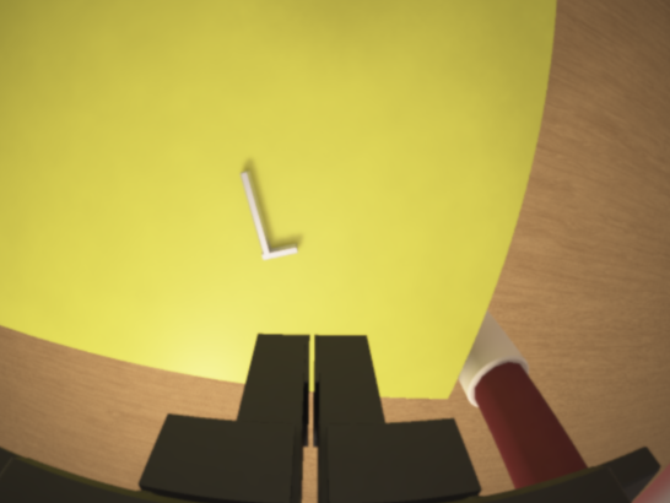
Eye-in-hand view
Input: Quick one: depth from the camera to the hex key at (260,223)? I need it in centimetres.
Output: 32 centimeters
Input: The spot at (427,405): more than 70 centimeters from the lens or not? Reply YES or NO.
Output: YES
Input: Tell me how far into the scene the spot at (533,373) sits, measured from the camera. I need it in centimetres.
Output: 137 centimeters
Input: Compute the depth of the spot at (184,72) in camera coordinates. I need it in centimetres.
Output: 27 centimeters
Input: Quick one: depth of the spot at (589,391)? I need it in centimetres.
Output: 148 centimeters
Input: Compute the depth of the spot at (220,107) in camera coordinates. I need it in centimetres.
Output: 29 centimeters
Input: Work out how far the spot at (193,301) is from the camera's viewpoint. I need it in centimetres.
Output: 36 centimeters
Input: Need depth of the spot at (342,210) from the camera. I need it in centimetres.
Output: 33 centimeters
